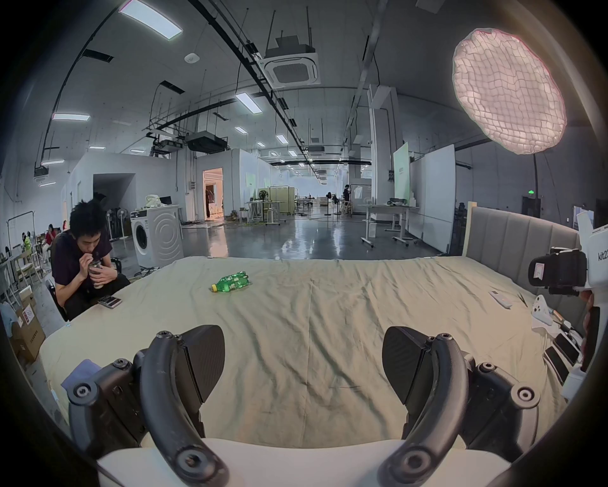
- For this image, determine the depth of the surface at column 415, row 172.
- 3.35 meters
- The surface at column 353, row 228 closer than the surface at column 249, row 186? (Y/N)
- Y
- 3 meters: is the surface at column 377, row 112 farther than that from the camera? (Y/N)
- Y
